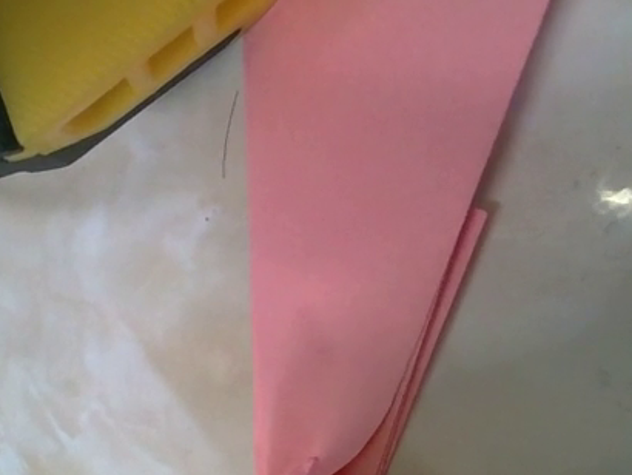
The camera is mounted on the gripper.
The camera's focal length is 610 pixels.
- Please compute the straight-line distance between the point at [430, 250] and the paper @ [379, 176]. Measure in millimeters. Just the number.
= 12
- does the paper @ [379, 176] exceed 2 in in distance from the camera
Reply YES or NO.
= YES
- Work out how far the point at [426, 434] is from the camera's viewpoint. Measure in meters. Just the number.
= 0.080
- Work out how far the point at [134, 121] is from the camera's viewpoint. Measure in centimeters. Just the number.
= 11.3
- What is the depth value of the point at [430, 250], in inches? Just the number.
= 3.1
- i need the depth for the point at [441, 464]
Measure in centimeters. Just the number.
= 7.9
